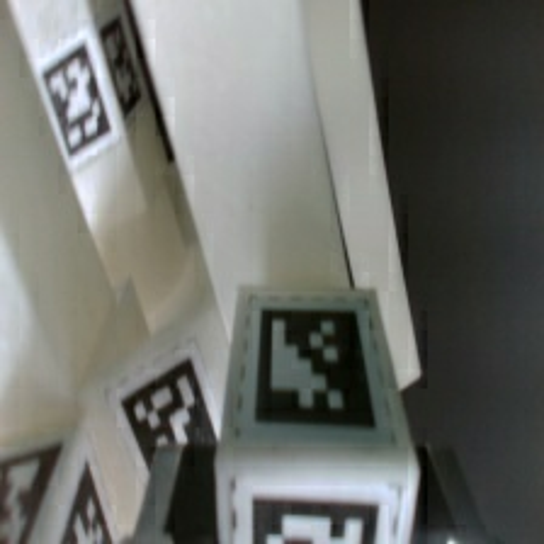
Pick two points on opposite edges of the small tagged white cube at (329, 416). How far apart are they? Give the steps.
Physical size ≈ 3.0 cm
Endpoints: (224, 416), (404, 416)
Size in the image = 404 - 224 = 180 px
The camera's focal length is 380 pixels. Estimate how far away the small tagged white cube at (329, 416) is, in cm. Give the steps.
Depth = focal length · physical size / size in the image = 380 · 3.0 / 180 = 6.3 cm
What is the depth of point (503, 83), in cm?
18.0
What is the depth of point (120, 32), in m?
0.164
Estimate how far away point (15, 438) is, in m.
0.096
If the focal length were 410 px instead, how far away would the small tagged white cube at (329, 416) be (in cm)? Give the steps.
Depth = focal length · physical size / size in the image = 410 · 3.0 / 180 = 6.8 cm
